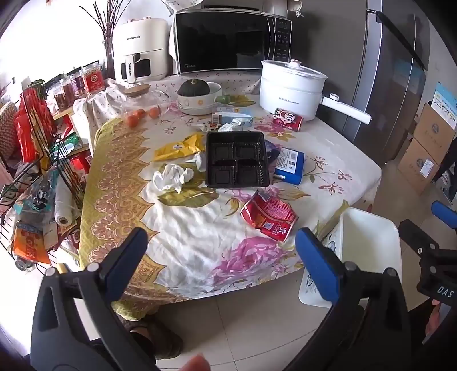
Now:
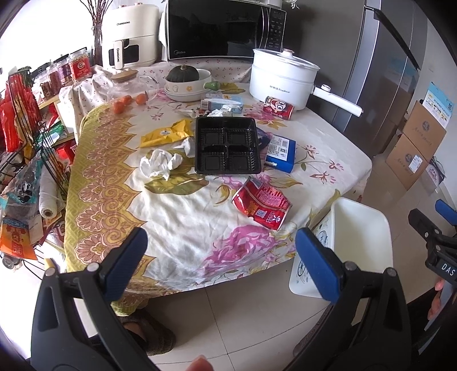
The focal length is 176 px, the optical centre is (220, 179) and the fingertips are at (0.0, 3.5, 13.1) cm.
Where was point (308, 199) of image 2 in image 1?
[315, 211]
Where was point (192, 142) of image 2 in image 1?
[203, 157]
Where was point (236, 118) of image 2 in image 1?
[245, 132]
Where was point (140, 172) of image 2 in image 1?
[153, 185]
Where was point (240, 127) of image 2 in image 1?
[249, 140]
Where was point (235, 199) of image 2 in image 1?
[243, 212]
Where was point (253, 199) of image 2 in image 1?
[261, 212]
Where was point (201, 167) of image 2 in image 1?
[212, 180]
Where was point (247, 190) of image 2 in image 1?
[255, 203]
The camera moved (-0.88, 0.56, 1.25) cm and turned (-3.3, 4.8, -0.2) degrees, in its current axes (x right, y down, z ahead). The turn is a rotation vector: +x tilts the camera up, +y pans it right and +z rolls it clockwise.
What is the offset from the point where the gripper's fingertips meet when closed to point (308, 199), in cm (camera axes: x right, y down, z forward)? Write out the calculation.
Match in image 1: (315, 211)
Lens distortion: too large to triangulate
Estimated depth ~ 28.5 cm
Right of the camera ~ 15.6 cm
Down from the camera ~ 3.5 cm
From the fingertips = (right, down, depth) - fingertips = (15.6, 3.5, 28.5) - (0.0, 3.5, 13.1) = (15.6, 0.0, 15.4) cm
Between the fingers? no
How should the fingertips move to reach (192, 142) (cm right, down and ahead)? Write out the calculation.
Match in image 1: (203, 157)
Lens distortion: small
Without the rotation = (203, 157) rotated by (3.3, -4.8, 0.2) degrees = (188, 146)
Parallax in x = 188 - 192 = -4 px, too small to triangulate
Estimated depth ~ 33.7 cm
Right of the camera ~ -5.5 cm
Down from the camera ~ -7.3 cm
From the fingertips = (right, down, depth) - fingertips = (-5.5, -7.3, 33.7) - (0.0, 3.5, 13.1) = (-5.5, -10.8, 20.6) cm
Between the fingers? no
